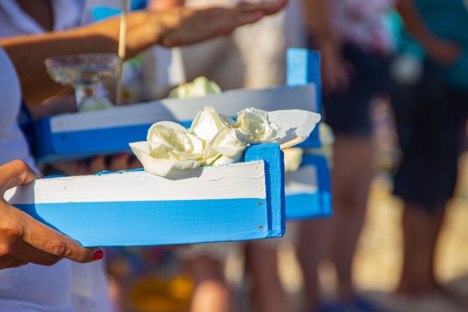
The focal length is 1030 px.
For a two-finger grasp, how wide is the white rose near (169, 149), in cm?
6.3 cm.

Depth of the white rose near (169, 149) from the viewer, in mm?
912 mm.

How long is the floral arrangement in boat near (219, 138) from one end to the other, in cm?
16.9 cm.

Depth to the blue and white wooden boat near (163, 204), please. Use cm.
92.0 cm.

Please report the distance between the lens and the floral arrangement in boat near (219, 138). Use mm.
918 mm.

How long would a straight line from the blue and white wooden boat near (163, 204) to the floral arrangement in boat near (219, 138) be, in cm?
7.8 cm.

